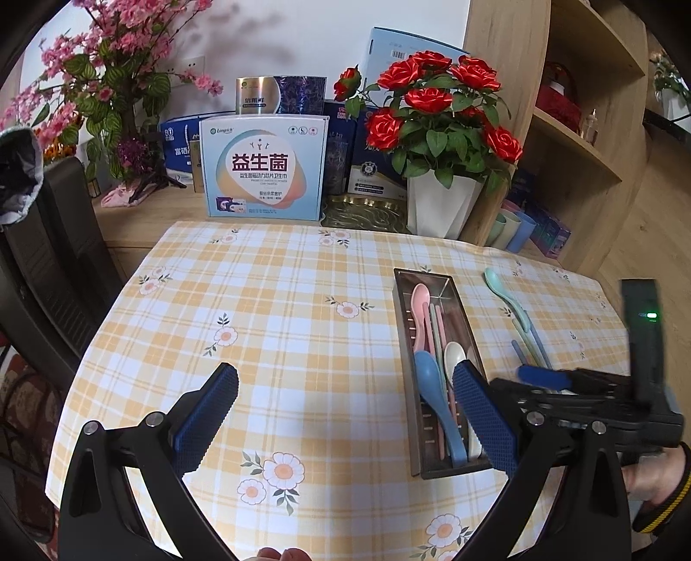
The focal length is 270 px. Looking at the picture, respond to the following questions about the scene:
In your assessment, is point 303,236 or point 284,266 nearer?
point 284,266

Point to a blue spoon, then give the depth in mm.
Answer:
(436, 397), 263 mm

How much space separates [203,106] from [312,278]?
0.709 m

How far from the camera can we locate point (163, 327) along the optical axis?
297 mm

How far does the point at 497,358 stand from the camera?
331 mm

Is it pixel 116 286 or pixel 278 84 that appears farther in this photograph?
pixel 116 286

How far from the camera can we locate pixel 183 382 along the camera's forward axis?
249 mm

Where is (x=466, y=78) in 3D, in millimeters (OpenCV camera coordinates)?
(177, -301, 264)

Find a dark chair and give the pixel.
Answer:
(47,268)

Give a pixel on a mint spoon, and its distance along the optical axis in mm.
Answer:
(502, 293), 431 mm

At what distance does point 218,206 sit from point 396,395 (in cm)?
54.3

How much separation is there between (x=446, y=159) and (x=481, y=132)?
0.083 metres

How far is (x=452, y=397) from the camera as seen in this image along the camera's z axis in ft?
0.898

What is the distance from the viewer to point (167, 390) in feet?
0.777

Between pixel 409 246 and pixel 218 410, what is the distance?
47.8 centimetres

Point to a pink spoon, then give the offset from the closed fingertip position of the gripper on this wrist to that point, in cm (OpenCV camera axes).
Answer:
(419,302), offset (11.1, -1.1, 24.6)

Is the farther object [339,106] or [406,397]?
[339,106]

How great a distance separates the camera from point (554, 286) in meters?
0.504

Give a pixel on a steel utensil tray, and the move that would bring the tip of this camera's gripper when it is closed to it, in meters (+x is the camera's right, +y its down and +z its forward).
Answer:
(407, 372), offset (0.071, 0.060, 0.147)

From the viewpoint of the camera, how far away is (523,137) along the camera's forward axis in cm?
35.8

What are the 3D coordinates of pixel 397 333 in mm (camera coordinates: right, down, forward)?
(72, 63, 348)

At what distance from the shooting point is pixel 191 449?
63 millimetres

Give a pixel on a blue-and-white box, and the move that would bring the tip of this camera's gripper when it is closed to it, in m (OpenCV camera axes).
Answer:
(264, 168), offset (-0.167, -0.282, 0.371)
